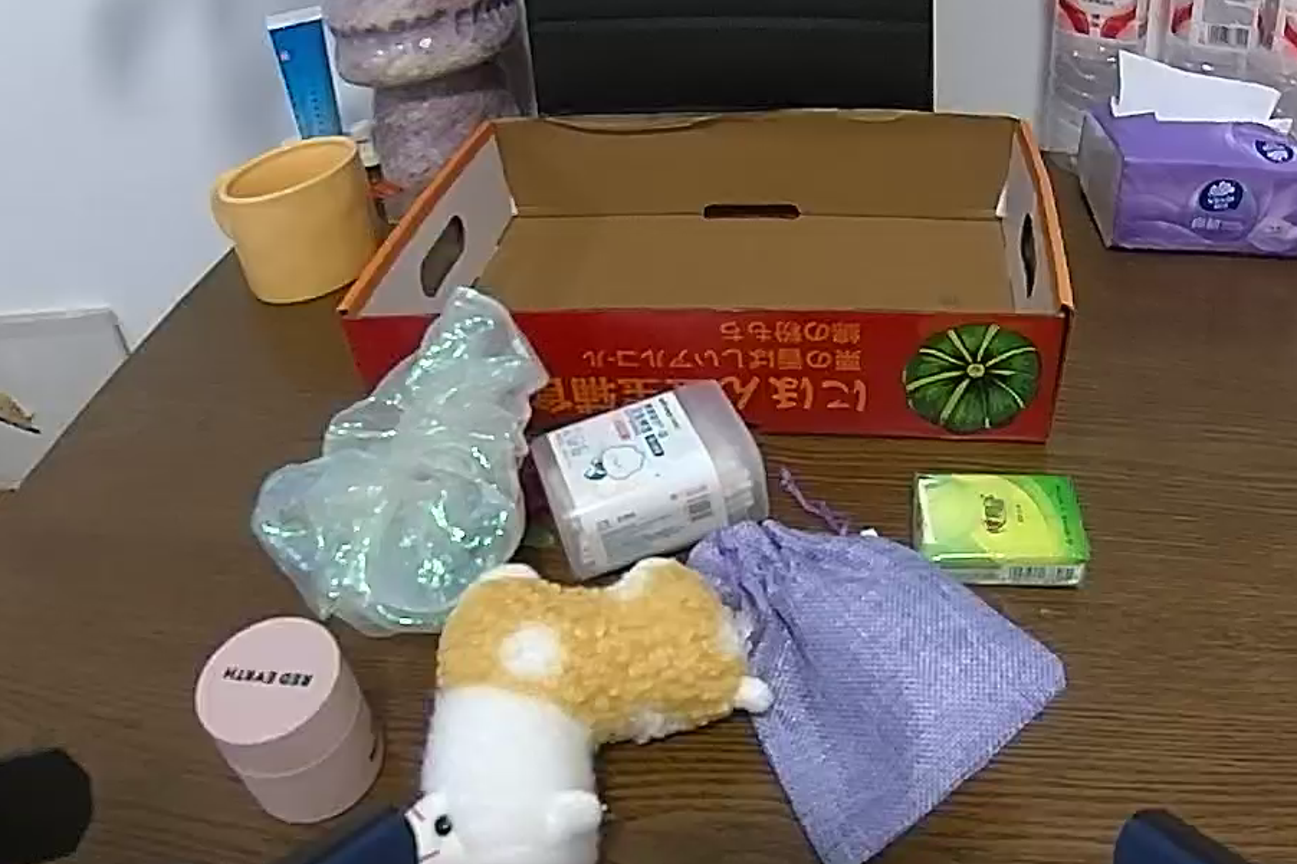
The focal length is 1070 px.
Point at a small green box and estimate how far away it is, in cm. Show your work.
Pixel: (987, 528)
Opposite edges: (913, 529), (1083, 529)
Span in pixels = 1083 - 913 = 170 px
True span ≈ 6.7 cm
Distance from the camera = focal length * true span / span in pixels = 1070 * 6.7 / 170 = 42.2 cm
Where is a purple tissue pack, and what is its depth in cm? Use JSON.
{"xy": [1163, 184], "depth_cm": 56.5}
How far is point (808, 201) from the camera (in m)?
0.630
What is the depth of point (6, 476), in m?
1.179
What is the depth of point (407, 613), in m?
0.360
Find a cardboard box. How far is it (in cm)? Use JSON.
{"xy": [851, 268], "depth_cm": 59.2}
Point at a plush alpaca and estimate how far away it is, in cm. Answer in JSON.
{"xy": [548, 670], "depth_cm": 32.7}
